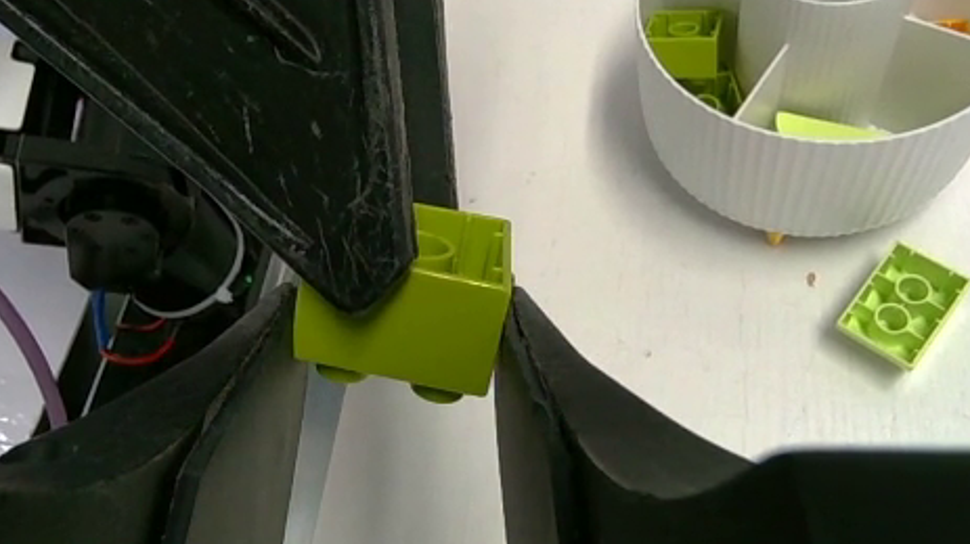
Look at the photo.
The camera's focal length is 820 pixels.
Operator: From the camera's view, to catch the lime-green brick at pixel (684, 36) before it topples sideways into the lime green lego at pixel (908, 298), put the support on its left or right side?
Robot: Right.
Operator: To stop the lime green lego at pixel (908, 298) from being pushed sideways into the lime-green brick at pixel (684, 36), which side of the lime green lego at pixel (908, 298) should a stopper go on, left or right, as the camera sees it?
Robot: Left.
